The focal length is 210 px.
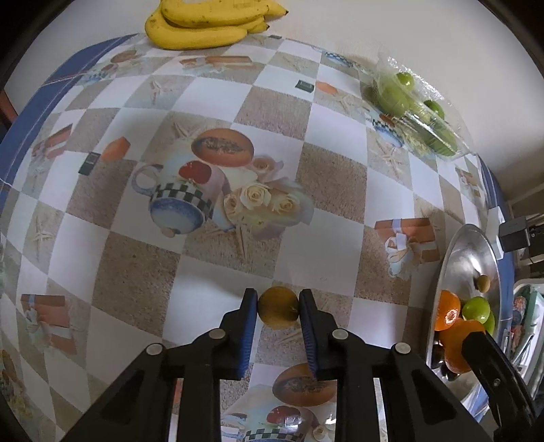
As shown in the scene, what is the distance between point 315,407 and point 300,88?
1.040 ft

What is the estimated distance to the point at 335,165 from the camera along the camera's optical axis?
0.578 ft

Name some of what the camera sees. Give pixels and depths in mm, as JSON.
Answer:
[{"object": "small round brownish-yellow fruit", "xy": [279, 312], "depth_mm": 117}, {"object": "tablecloth", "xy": [218, 115], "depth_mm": 164}]

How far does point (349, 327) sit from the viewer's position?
148mm

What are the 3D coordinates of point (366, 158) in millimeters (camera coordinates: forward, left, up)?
(187, -92, 82)

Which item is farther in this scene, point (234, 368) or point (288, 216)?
point (288, 216)

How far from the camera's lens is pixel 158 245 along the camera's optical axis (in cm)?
13.3

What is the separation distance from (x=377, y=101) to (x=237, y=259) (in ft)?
0.886

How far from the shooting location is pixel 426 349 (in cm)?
12.4

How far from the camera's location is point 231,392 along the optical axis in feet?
0.388

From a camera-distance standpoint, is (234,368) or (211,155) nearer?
(234,368)

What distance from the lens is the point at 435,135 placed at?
0.199 metres

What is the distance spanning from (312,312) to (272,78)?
0.244 meters

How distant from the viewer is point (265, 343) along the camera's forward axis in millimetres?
133

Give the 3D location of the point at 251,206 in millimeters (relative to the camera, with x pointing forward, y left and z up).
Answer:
(152, 18, 24)

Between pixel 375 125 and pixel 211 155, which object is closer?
pixel 211 155

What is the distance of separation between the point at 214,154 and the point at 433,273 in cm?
24.9

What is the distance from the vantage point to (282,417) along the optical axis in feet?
0.389
